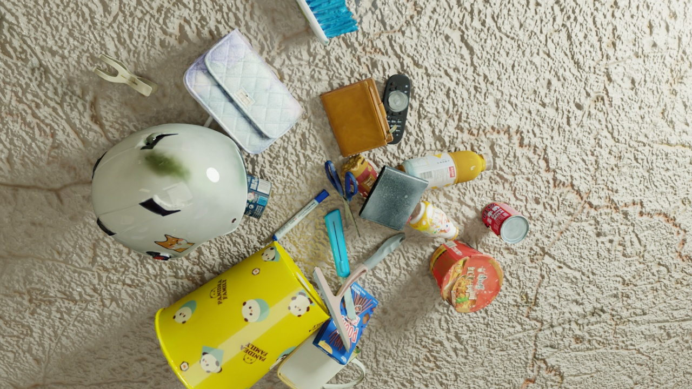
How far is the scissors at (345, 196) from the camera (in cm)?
97.0
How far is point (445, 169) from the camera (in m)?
0.970
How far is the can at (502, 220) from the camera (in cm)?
105.9
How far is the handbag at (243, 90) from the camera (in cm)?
86.7
